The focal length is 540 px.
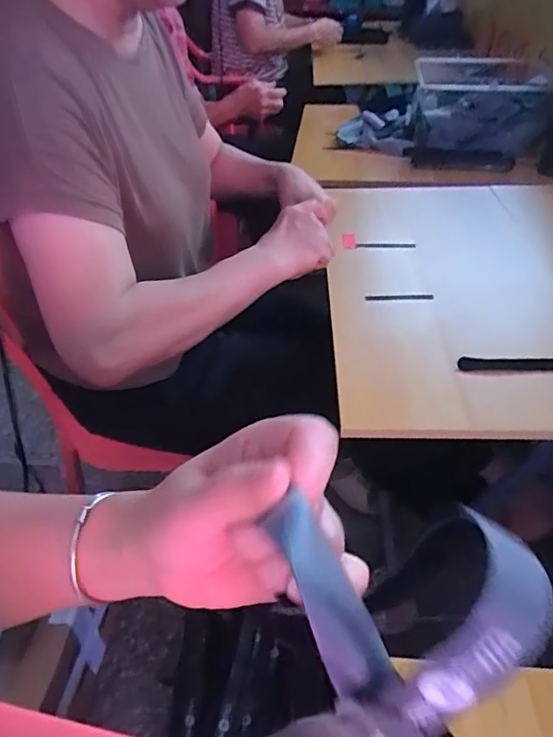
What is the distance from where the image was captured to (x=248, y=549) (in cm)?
19.6

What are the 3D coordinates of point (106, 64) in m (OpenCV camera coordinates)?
(-0.188, -0.336, 0.597)

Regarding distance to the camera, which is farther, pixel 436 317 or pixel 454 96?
pixel 454 96

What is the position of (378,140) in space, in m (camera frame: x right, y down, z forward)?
(0.265, -0.592, 1.414)

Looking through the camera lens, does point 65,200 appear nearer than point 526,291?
Yes

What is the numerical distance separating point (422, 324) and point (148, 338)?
33.4 cm

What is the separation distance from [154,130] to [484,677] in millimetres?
707

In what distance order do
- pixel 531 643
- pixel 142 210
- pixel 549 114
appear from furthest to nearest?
pixel 549 114, pixel 142 210, pixel 531 643

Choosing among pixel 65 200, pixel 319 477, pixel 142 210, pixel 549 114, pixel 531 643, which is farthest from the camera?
pixel 549 114

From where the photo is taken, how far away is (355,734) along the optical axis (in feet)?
0.546

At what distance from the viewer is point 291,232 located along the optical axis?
2.177ft

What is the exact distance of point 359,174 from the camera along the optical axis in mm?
1343

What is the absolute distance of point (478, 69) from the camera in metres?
2.002

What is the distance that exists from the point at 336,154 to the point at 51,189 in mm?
983

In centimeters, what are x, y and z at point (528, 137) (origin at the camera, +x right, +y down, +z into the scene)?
(63.0, -57.7, 136.8)

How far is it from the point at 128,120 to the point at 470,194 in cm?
63.7

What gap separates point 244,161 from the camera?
0.869 metres

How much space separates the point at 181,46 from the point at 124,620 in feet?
5.993

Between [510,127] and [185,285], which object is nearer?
[185,285]

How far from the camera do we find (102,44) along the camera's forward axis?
61.7 centimetres

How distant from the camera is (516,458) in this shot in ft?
2.862

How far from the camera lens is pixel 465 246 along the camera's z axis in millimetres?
891

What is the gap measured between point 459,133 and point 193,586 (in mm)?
1412
